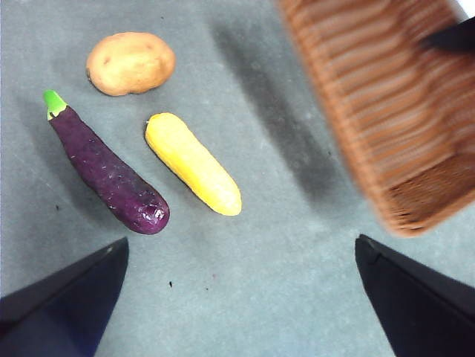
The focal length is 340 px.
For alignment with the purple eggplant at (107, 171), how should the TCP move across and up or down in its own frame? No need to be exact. Left by 122 millimetres / down by 29 millimetres.
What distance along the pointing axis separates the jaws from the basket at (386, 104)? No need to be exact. 275 millimetres.
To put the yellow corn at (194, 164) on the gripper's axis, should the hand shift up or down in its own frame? Down.
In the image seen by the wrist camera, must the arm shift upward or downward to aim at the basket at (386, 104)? Up.
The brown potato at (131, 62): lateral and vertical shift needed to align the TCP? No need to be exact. Left by 115 millimetres / up by 62 millimetres.
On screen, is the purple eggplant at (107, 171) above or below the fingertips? Above.
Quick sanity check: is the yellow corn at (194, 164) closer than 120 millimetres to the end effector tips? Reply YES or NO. NO.
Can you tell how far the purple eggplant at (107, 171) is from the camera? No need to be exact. 306 millimetres.
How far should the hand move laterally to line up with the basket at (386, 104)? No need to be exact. Right by 163 millimetres.
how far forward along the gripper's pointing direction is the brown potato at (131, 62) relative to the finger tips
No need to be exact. 255 millimetres.
